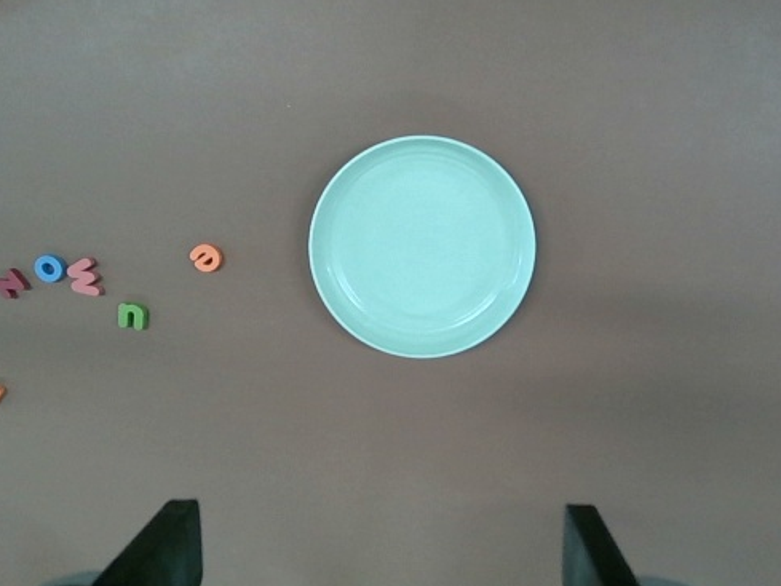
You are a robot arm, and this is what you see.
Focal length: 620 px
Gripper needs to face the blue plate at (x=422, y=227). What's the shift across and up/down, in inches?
right by 0.3, up by 2.9

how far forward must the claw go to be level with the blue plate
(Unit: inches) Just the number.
15.9

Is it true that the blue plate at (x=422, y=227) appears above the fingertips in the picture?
yes

